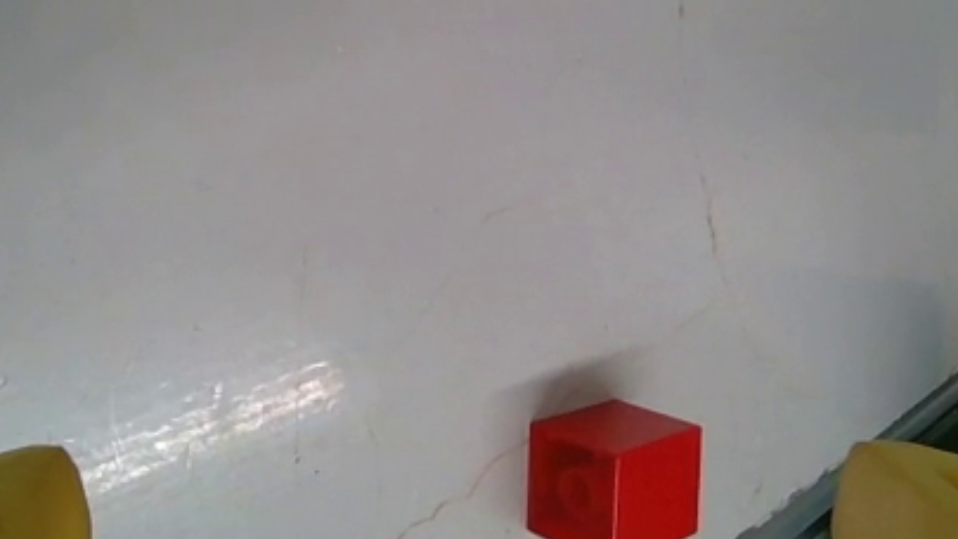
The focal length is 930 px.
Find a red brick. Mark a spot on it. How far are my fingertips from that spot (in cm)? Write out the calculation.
Where the fingertips would meet: pixel (459, 493), depth ≈ 9.4 cm
Red brick: pixel (613, 481), depth ≈ 24.2 cm
Forward = object depth - fingertip depth = 24.2 - 9.4 = 14.8 cm
Right of the fingertips ≈ 4.3 cm
Down from the fingertips ≈ 5.2 cm
Total distance = √(forward² + right² + down²) = √(14.8² + 4.3² + 5.2²) = 16.3 cm
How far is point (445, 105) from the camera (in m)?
0.237
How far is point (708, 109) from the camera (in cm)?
31.2
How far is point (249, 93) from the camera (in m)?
0.201
